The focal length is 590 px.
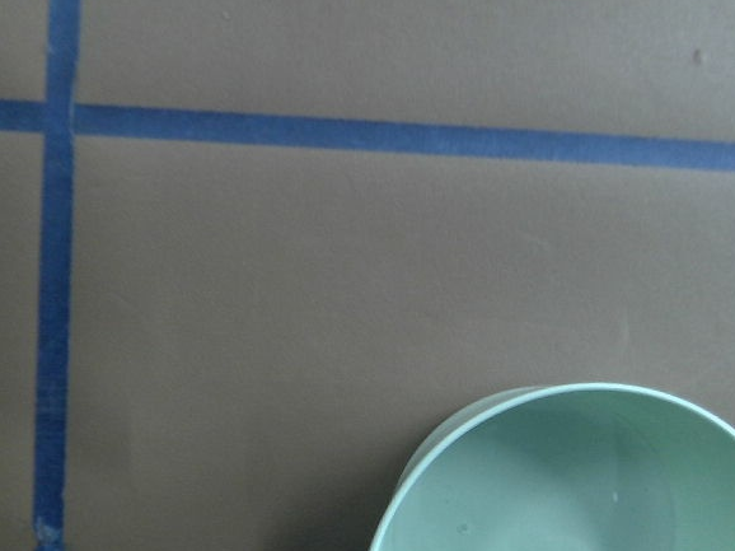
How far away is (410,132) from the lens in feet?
0.635

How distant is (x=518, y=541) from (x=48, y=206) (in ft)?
0.614

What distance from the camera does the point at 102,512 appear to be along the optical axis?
0.627ft

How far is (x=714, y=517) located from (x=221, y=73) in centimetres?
20.6

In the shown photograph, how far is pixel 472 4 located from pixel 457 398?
0.425ft

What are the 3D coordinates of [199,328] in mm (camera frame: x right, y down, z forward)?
(-55, 17, 191)

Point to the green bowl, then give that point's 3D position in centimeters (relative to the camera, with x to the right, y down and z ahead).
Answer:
[583,499], at (7.2, 7.5, 19.6)

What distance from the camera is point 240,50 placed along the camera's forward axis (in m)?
0.190

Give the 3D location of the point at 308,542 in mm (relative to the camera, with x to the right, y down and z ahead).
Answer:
(-20, 89, 196)

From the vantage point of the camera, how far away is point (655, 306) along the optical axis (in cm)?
20.1

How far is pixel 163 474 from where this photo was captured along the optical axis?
0.192 m

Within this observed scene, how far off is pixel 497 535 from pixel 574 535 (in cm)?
2.6

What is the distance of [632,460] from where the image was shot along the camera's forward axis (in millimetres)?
193

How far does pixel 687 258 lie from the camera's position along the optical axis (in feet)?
0.658

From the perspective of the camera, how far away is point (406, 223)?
194mm
